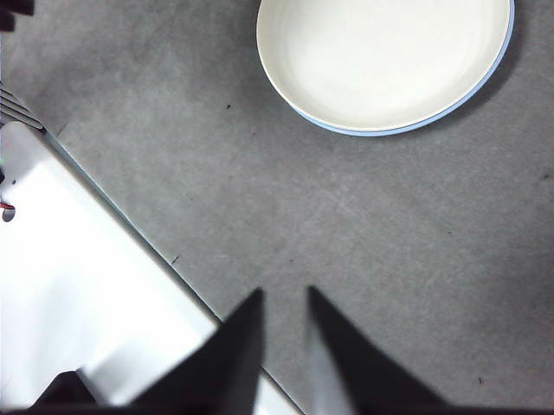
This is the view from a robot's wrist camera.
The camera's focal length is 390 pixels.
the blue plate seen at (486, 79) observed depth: 0.290 metres
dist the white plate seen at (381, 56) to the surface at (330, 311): 0.295 metres
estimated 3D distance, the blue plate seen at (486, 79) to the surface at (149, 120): 0.316 metres
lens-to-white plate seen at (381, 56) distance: 0.341 metres
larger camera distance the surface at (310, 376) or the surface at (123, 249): The surface at (123, 249)
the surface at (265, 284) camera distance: 0.334 metres
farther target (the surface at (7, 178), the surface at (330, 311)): The surface at (7, 178)
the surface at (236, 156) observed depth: 0.371 metres
